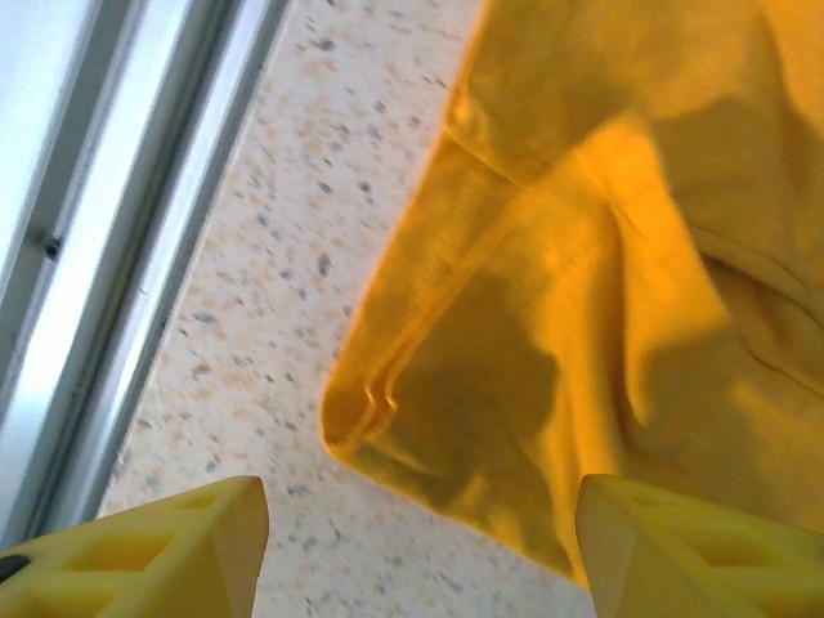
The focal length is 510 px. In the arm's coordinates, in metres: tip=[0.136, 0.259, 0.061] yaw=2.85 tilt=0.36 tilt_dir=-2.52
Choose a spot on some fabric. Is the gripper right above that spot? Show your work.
Fabric: pixel (596, 295)
Spot straight below the gripper: (386, 421)
Gap right in the picture ≈ 0.060 m
Gap up in the picture ≈ 0.030 m
Picture right, in the arm's axes = (cos(yaw), sin(yaw)) = (cos(2.85), sin(2.85)) = (-0.958, 0.287)
Picture up, in the arm's axes = (-sin(yaw), cos(yaw)) = (-0.287, -0.958)
Move = gap right · picture right + gap up · picture up = 0.060 · (-0.958, 0.287) + 0.030 · (-0.287, -0.958) = (-0.066, -0.012) m
Goal = tip + move = (0.136, 0.259) + (-0.066, -0.012) = (0.070, 0.247) m
Length of the move = √((-0.066)² + (-0.012)²) = 0.067 m
Lined up (within 0.02 m)? 0.067 ≥ 0.02, so no
